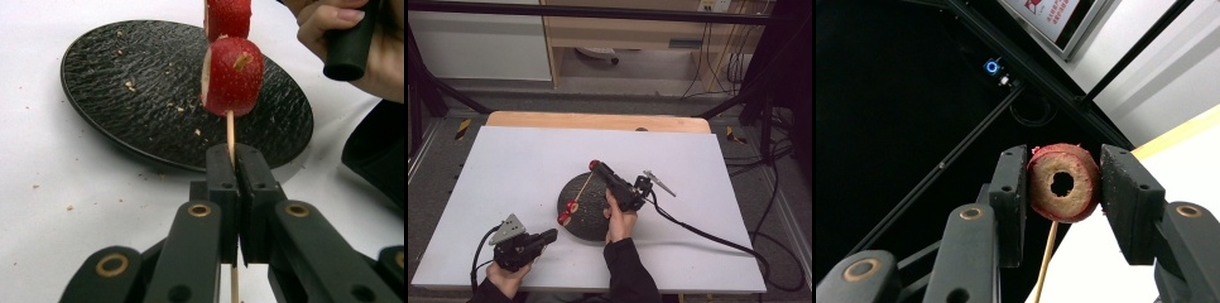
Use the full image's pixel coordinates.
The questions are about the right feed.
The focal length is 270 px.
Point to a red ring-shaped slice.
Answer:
[1064, 183]

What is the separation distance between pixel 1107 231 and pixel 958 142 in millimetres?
1046

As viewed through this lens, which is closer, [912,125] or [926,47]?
[912,125]

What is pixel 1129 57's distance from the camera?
1.115 meters

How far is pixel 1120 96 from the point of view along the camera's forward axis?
1.604 m

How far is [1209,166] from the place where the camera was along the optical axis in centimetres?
28.9

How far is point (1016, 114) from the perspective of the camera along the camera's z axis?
4.854 feet

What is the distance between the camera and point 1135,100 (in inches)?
61.56

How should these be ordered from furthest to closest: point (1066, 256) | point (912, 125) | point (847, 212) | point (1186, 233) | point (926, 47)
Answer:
point (926, 47)
point (912, 125)
point (847, 212)
point (1066, 256)
point (1186, 233)

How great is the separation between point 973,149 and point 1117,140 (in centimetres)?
77.5

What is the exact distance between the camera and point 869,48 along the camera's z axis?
52.05 inches

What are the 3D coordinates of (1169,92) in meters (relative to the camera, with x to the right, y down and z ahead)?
(0.821, -0.317, 1.410)

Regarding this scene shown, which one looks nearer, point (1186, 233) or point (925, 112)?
point (1186, 233)

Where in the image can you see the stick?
(1047,259)

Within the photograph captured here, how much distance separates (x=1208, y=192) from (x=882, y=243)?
116.2 cm

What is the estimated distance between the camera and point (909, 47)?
1390 millimetres

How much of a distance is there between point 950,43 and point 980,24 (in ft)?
0.639

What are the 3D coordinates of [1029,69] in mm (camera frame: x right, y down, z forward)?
(66, -425, 1429)

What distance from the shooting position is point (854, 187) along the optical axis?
1159 millimetres
